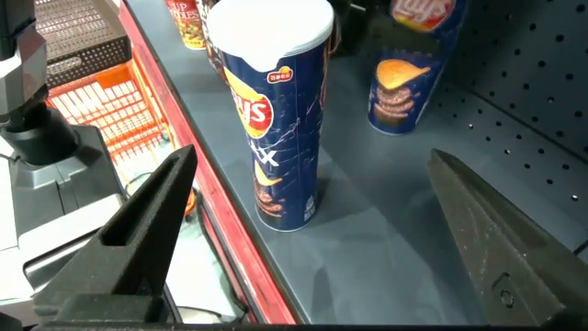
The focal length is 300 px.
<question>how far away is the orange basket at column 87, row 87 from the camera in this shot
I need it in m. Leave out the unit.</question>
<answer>0.733</answer>
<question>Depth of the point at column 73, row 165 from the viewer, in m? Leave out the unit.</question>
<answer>0.496</answer>
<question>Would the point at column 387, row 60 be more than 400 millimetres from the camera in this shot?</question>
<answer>no</answer>
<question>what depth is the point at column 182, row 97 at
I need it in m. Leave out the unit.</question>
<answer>0.456</answer>
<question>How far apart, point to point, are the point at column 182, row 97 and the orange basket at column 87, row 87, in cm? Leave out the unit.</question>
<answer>44.1</answer>
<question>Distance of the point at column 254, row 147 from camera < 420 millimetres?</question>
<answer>yes</answer>
